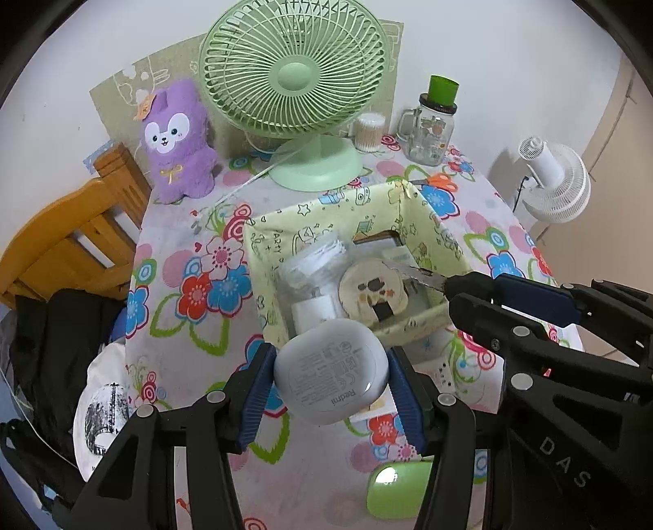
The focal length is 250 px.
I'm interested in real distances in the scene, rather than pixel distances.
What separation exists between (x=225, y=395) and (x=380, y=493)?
0.775 feet

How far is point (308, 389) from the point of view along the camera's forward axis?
3.84 inches

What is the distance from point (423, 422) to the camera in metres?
0.07

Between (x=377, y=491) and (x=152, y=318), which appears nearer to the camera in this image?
(x=377, y=491)

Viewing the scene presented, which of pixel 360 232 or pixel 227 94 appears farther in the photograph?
pixel 360 232

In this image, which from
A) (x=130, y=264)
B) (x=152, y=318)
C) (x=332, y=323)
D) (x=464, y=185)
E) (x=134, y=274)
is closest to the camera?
(x=332, y=323)

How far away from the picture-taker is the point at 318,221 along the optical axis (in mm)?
265

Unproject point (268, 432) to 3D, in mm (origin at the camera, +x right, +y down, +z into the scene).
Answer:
(-66, 160, 232)

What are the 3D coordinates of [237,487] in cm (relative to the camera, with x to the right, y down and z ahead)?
(-10.2, 22.6, 19.7)

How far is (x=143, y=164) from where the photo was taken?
377 mm

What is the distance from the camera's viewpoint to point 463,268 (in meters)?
0.22

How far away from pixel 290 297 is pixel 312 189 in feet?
0.69

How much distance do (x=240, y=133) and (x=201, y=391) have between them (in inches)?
18.10

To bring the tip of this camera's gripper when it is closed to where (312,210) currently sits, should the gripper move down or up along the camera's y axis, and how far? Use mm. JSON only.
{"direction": "up", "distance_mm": 112}

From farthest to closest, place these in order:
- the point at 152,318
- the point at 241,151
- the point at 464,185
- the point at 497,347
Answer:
the point at 241,151
the point at 464,185
the point at 152,318
the point at 497,347

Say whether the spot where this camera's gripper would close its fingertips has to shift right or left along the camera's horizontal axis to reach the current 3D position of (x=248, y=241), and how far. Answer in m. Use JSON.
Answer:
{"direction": "left", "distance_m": 0.076}

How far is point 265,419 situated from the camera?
0.24 metres

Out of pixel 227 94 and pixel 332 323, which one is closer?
pixel 332 323

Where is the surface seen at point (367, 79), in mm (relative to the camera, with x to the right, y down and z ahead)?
(44, -230, 209)

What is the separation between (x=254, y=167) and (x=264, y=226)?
0.867ft

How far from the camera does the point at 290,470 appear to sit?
21.1 cm

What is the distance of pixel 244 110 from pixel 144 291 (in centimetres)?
29.5

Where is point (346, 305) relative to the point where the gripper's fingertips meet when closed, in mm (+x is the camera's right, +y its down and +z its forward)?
(20, -11, 154)

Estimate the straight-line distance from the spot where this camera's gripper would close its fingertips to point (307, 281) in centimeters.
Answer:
14.4

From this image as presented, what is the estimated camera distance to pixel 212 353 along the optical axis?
0.890 feet

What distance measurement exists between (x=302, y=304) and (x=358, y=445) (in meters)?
0.17

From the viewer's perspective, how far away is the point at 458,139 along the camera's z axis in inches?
21.65
